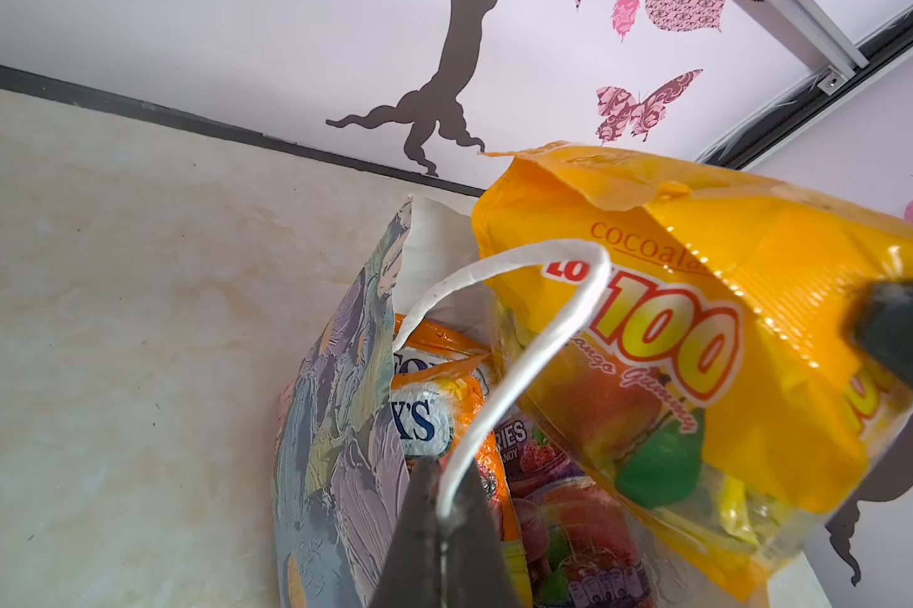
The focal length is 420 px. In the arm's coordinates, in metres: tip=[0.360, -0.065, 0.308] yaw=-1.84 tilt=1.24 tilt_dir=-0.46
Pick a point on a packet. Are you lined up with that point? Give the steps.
Packet: at (716, 400)
Spot straight below the gripper: (228, 598)
Error right in the image ≈ 0.068 m
Error up in the image ≈ 0.020 m
Image right, in the arm's axes = (cos(yaw), sin(yaw)) = (cos(-1.84), sin(-1.84)) = (-0.266, -0.964)
Image up, in the arm's axes = (-sin(yaw), cos(yaw)) = (0.964, -0.266)
Move = error right × image right + error up × image up = 0.068 × (-0.266, -0.964) + 0.020 × (0.964, -0.266) = (0.001, -0.071) m
Target = tip + move = (0.360, -0.065) + (0.001, -0.071) = (0.361, -0.136) m
Distance to move = √(0.001² + (-0.071)²) = 0.071 m
Lined up (within 0.02 m)? 0.071 ≥ 0.02, so no
